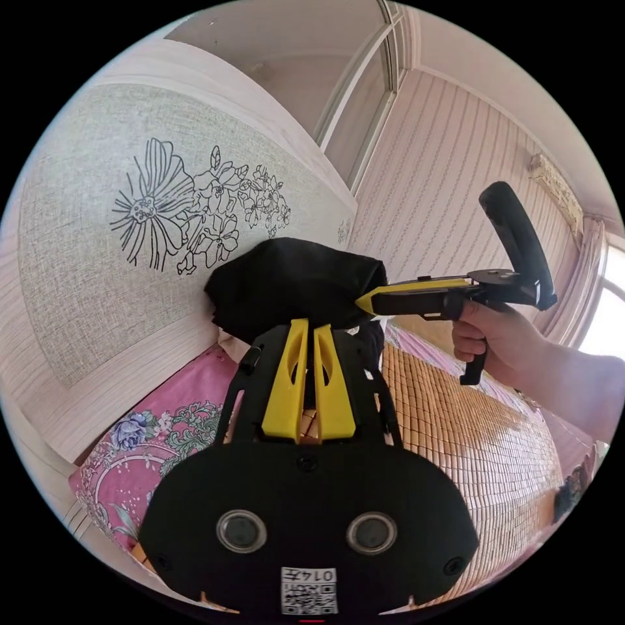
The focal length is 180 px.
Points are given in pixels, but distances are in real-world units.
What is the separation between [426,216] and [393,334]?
1182mm

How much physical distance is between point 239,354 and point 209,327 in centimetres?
9.2

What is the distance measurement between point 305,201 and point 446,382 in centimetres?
101.4

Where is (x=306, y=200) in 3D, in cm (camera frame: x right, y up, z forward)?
(-2.4, 40.9, 55.6)

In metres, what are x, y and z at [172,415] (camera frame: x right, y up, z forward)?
(-0.263, -0.180, 0.250)

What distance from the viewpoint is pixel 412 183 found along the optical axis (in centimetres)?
116.9

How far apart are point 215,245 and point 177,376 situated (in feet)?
0.920

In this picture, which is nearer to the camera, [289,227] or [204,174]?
[204,174]

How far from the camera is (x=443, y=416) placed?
20.78 inches

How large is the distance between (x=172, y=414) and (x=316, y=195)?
2.593 feet

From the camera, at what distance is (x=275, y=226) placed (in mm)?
462

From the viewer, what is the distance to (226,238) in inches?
12.56

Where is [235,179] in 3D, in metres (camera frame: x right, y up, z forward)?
(-0.143, 0.253, 0.257)

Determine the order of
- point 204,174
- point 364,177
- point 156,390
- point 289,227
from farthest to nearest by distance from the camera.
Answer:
1. point 364,177
2. point 289,227
3. point 156,390
4. point 204,174

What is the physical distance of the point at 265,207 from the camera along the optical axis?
382mm

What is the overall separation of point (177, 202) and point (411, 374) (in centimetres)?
86.0

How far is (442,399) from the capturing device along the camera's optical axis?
0.612 meters

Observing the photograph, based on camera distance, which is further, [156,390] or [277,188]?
[277,188]

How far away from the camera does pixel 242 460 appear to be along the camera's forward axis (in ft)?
0.148

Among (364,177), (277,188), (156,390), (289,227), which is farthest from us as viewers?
(364,177)

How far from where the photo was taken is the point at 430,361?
850mm

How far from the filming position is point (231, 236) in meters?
0.327
